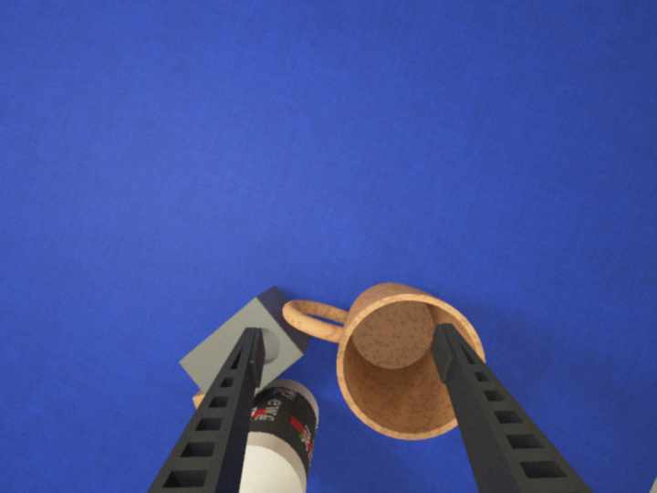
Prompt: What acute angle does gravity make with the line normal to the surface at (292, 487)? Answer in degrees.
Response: 58 degrees

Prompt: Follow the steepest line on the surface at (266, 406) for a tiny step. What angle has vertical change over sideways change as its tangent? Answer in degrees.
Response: 90 degrees

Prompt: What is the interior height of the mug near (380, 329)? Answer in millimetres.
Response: 82 millimeters

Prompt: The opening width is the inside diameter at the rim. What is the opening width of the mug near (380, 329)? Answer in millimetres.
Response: 74 millimeters

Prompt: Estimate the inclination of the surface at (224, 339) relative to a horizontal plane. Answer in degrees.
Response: 0 degrees

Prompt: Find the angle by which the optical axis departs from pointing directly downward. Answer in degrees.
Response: 4 degrees

